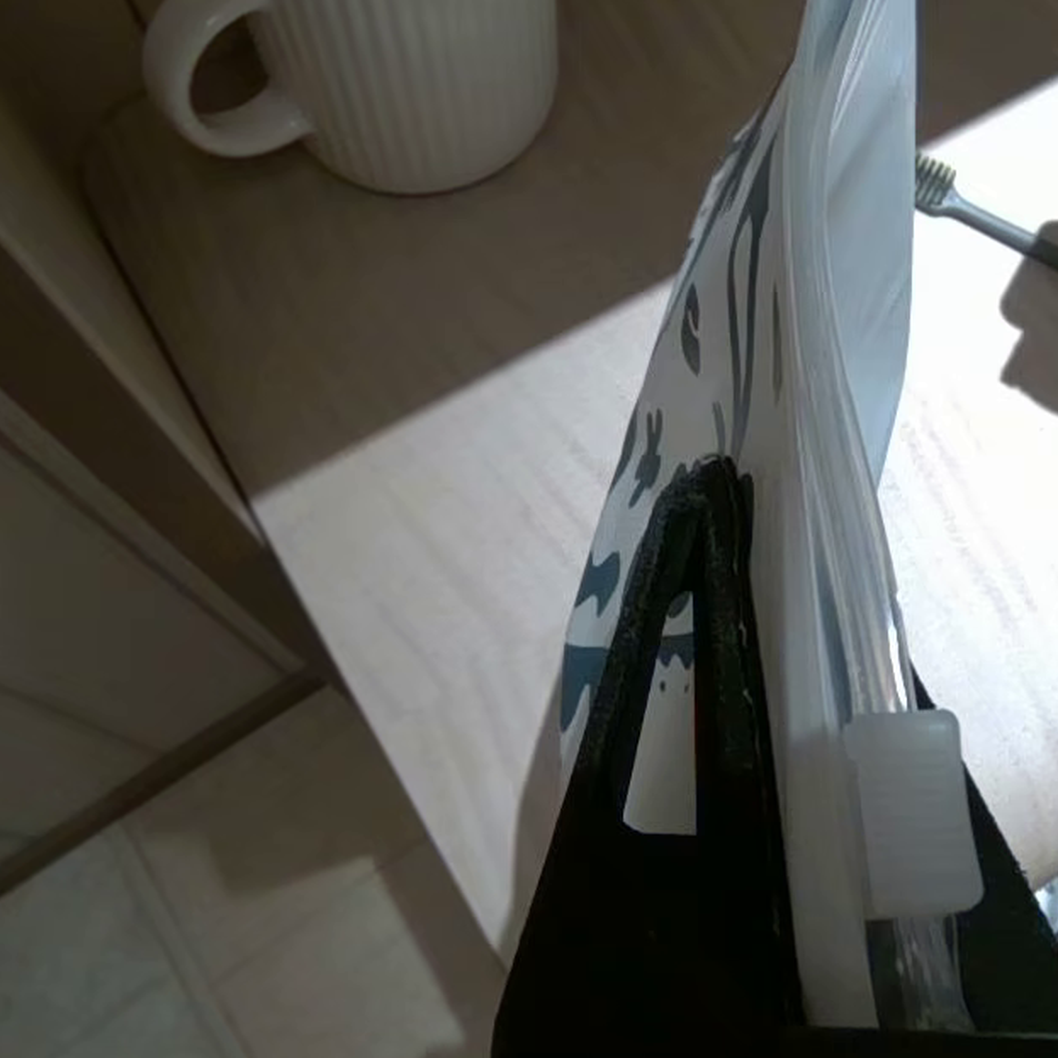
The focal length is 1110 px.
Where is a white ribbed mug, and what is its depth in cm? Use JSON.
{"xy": [391, 46], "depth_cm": 29.4}
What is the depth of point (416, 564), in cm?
31.6
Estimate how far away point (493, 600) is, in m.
0.313
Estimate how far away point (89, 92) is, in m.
0.350
